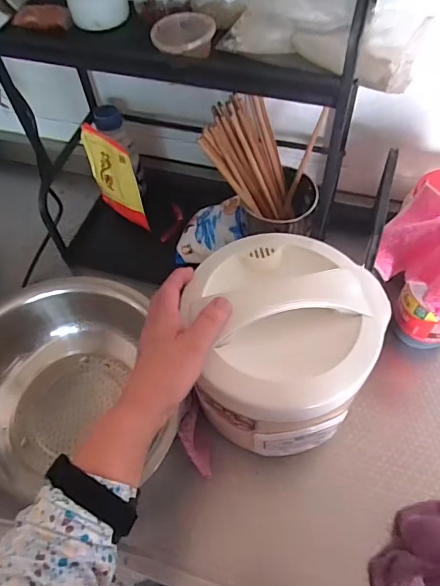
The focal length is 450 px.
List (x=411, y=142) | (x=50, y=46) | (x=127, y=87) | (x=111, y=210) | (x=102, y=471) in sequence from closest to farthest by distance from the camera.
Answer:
(x=102, y=471) → (x=50, y=46) → (x=411, y=142) → (x=127, y=87) → (x=111, y=210)

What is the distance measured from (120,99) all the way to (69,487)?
0.612m

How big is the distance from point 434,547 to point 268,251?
0.352m

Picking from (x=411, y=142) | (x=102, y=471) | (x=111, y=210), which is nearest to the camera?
(x=102, y=471)

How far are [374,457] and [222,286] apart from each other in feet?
0.982

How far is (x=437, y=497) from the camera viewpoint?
535 millimetres

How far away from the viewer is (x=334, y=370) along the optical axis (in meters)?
0.426

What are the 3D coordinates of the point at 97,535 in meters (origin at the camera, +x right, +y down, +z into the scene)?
(-0.089, 0.176, 0.323)

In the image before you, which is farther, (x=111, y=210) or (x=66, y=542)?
(x=111, y=210)

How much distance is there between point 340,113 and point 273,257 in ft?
0.498

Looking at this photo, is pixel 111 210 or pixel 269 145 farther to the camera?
pixel 111 210

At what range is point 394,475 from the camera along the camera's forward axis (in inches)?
21.53

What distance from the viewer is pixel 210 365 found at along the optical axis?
1.362 feet

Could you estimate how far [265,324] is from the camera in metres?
0.435

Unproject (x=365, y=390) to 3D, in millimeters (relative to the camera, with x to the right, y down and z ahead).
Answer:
(198, 134, 610)

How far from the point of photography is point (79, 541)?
31.3 centimetres

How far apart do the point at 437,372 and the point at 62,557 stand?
1.730 feet

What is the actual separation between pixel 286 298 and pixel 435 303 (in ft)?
0.574

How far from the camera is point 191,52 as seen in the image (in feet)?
1.515

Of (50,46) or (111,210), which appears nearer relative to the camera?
(50,46)

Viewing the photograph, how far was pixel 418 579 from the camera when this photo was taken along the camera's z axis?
1.473 ft

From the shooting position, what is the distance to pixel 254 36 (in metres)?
0.465

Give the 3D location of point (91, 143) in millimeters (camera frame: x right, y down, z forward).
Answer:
(-195, -228, 694)
